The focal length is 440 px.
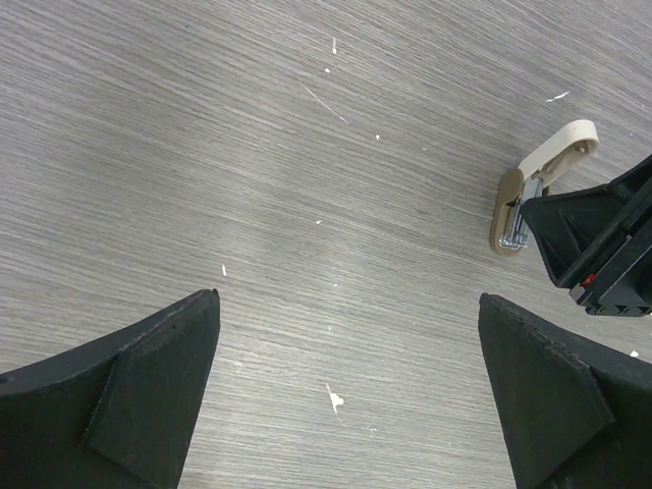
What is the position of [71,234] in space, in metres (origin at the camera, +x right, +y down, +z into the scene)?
(-0.149, -0.006, 0.268)

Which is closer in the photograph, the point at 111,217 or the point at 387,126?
the point at 111,217

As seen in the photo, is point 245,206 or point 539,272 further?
point 539,272

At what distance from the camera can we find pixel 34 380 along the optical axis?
76mm

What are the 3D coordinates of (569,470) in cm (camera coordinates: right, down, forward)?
(4.8, 4.5, 8.3)

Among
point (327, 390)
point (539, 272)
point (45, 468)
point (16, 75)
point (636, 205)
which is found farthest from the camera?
point (539, 272)

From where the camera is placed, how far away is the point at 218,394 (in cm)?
29.4

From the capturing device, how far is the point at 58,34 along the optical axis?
0.851 feet

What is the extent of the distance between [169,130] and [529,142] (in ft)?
0.86

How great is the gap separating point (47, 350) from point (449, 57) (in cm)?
32.7

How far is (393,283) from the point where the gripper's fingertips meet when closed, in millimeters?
174

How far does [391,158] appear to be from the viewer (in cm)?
31.1

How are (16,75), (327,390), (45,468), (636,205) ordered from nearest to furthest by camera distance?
1. (45,468)
2. (636,205)
3. (16,75)
4. (327,390)

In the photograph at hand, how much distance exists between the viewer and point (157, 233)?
27.9cm

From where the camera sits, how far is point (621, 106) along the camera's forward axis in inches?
13.99

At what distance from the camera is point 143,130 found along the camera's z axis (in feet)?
0.89

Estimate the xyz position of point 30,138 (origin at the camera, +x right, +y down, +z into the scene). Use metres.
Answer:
(-0.167, -0.060, 0.259)

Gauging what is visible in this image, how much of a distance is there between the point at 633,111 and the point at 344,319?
0.30 m

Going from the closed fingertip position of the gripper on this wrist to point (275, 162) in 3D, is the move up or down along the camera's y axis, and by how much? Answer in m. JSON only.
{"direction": "up", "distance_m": 0.073}

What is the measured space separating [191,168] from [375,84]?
137mm

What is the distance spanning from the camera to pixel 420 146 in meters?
0.32

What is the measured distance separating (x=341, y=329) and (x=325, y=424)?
6.9cm

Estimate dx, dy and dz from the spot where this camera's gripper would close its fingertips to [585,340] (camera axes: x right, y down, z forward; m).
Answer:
(0.051, 0.003, -0.054)

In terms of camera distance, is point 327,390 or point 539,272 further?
point 539,272

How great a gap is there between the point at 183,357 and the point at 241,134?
0.20m

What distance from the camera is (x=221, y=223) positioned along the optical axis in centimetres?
28.7

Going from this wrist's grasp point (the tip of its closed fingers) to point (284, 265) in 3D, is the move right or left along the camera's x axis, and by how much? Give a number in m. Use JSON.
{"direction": "left", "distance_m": 0.035}
